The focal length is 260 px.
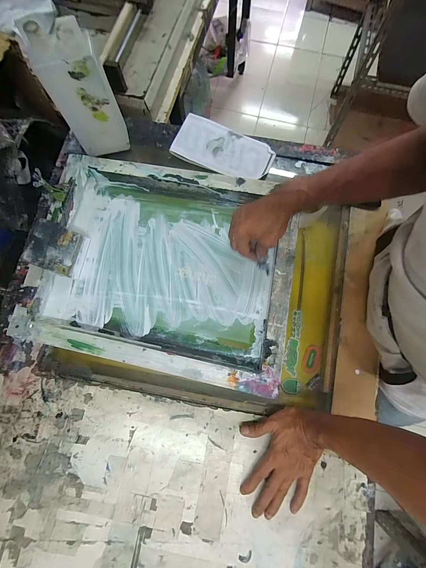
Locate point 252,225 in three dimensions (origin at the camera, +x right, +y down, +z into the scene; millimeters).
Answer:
(60, -89, 401)

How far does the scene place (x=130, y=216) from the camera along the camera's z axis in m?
0.525

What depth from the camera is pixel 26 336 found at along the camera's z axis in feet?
1.449

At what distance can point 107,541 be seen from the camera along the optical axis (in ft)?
1.343

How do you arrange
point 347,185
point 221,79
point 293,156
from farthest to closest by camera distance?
point 221,79, point 293,156, point 347,185

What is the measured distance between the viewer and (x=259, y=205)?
1.317 ft

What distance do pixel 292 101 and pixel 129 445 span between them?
1956 mm

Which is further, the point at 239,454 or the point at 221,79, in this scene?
the point at 221,79

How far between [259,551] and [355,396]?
29.3 centimetres

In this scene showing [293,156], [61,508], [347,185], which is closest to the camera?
[347,185]

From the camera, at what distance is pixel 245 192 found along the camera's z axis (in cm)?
47.9

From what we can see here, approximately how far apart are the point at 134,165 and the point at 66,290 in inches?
10.69

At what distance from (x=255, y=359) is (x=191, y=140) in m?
0.476

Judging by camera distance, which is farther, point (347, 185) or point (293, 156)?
point (293, 156)

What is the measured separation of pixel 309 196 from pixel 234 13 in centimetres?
113.3

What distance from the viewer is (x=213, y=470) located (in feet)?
1.413

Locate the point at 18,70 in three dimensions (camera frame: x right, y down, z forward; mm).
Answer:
(-457, -501, 636)

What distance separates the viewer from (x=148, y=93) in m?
0.632

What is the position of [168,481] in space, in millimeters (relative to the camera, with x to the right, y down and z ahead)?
(-73, 330, 429)

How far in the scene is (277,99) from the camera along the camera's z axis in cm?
164.6

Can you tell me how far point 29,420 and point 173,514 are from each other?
0.953ft

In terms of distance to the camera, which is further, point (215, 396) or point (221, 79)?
point (221, 79)

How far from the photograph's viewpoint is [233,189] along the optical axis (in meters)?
0.482
